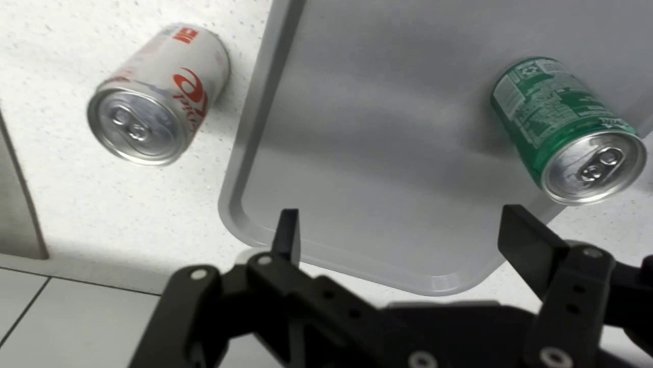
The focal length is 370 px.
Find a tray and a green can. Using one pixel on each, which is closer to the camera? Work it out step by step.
Tray: at (378, 132), depth ≈ 32.3 cm
Green can: at (561, 117), depth ≈ 21.4 cm
Depths: 21.4 < 32.3
Closer: green can
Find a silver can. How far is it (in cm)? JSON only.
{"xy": [162, 92], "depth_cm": 20.4}
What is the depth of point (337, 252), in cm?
42.1
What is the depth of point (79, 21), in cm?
27.7
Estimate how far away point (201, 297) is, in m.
0.096
